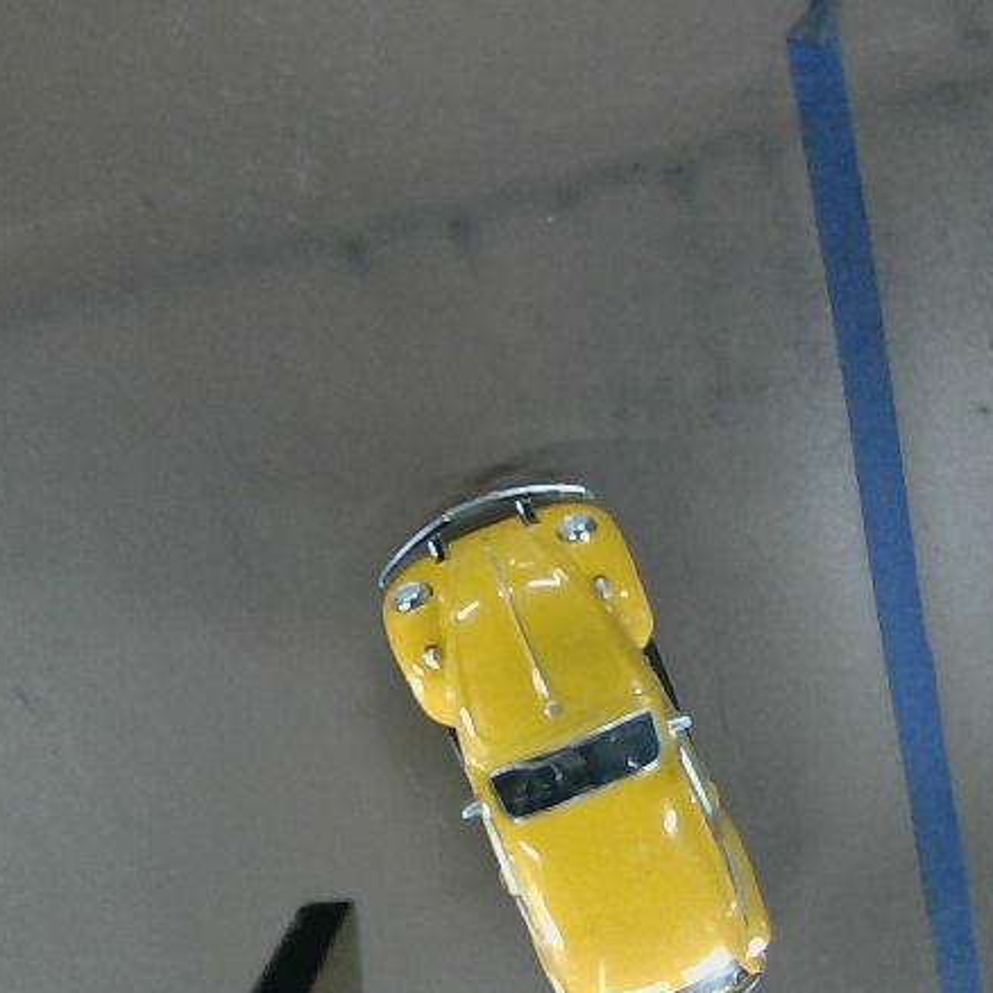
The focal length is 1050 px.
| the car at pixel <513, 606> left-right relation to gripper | Left. |
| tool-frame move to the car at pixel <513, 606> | Left: 0.026 m, then up: 0.045 m, then forward: 0.034 m. |
